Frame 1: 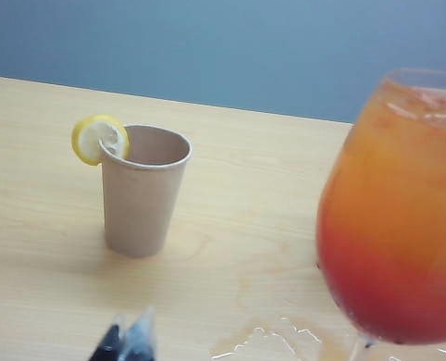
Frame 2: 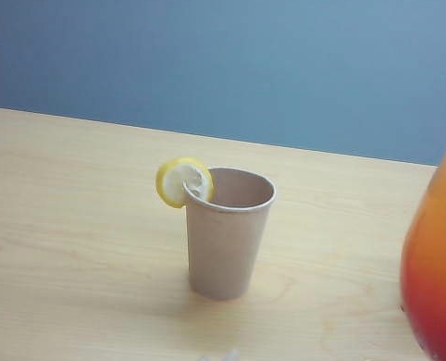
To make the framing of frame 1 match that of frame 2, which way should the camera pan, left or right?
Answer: left
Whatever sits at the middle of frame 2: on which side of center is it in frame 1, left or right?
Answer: left
